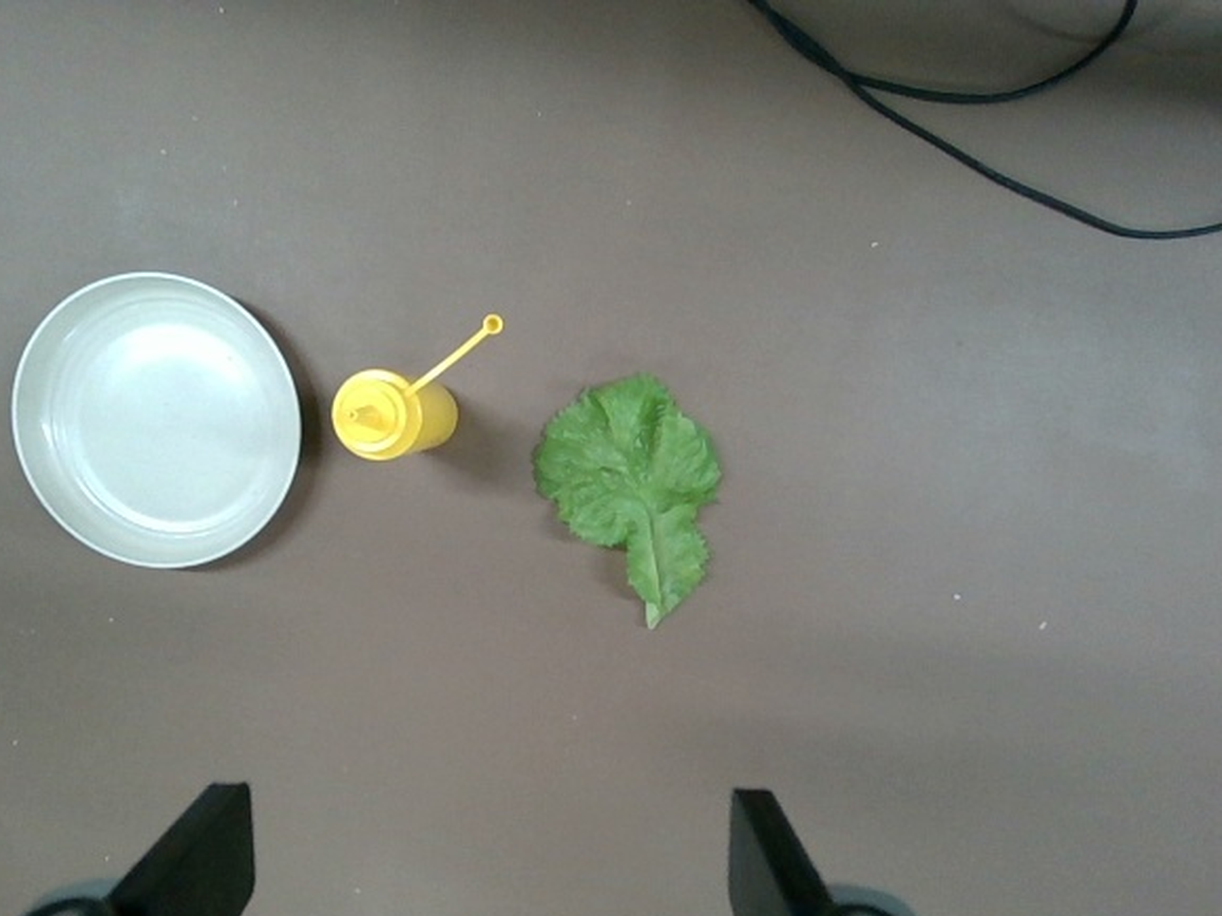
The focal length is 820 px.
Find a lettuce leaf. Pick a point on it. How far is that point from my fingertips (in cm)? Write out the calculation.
Where the fingertips would meet: at (498, 807), depth ≈ 16.4 cm
Lettuce leaf: at (632, 475), depth ≈ 54.7 cm
Ahead = object depth - fingertip depth = 54.7 - 16.4 = 38.3 cm
Right of the fingertips ≈ 6.4 cm
Down from the fingertips ≈ -8.2 cm
Straight-line distance = √(ahead² + right² + down²) = √(38.3² + 6.4² + (-8.2)²) = 39.7 cm
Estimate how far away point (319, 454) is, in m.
0.572
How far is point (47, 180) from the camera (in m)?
0.556
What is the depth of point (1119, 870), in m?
0.586
